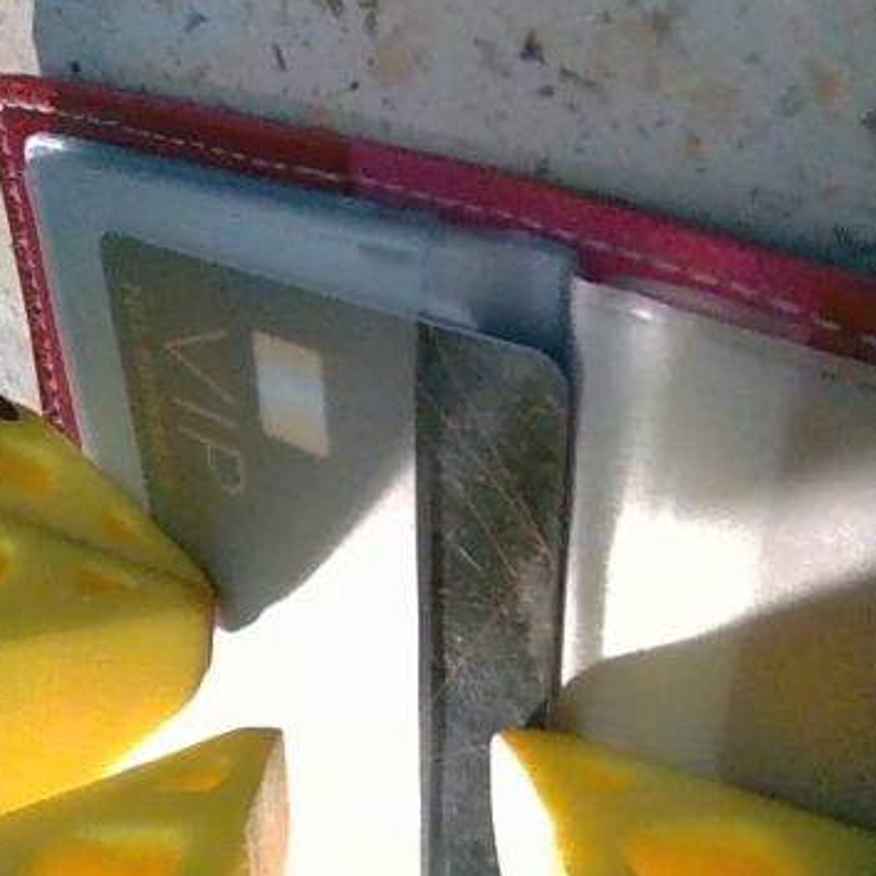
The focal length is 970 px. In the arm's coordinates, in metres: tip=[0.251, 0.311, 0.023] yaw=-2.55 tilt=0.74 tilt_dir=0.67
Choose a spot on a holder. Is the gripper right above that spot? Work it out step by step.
Holder: at (701, 268)
Going straight down, the gripper lands at: (440, 736)
Offset right in the image ≈ 0.017 m
Offset up in the image ≈ 0.052 m
Image right, in the arm's axes = (cos(yaw), sin(yaw)) = (cos(-2.55), sin(-2.55)) = (-0.830, -0.558)
Image up, in the arm's axes = (-sin(yaw), cos(yaw)) = (0.558, -0.830)
Move = offset right × image right + offset up × image up = 0.017 × (-0.830, -0.558) + 0.052 × (0.558, -0.830) = (0.015, -0.053) m
Target = tip + move = (0.251, 0.311) + (0.015, -0.053) = (0.266, 0.258) m
Length of the move = √(0.015² + (-0.053)²) = 0.055 m
Lined up (within 0.02 m)? 0.055 ≥ 0.02, so no
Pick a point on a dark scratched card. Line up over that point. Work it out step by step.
Dark scratched card: at (491, 530)
Going straight down, the gripper lands at: (440, 736)
Offset right in the image ≈ 0.005 m
Offset up in the image ≈ 0.027 m
Image right, in the arm's axes = (cos(yaw), sin(yaw)) = (cos(-2.55), sin(-2.55)) = (-0.830, -0.558)
Image up, in the arm's axes = (-sin(yaw), cos(yaw)) = (0.558, -0.830)
Move = offset right × image right + offset up × image up = 0.005 × (-0.830, -0.558) + 0.027 × (0.558, -0.830) = (0.011, -0.025) m
Target = tip + move = (0.251, 0.311) + (0.011, -0.025) = (0.262, 0.286) m
Length of the move = √(0.011² + (-0.025)²) = 0.027 m
Lined up before the move (within 0.02 m)? 0.027 ≥ 0.02, so no
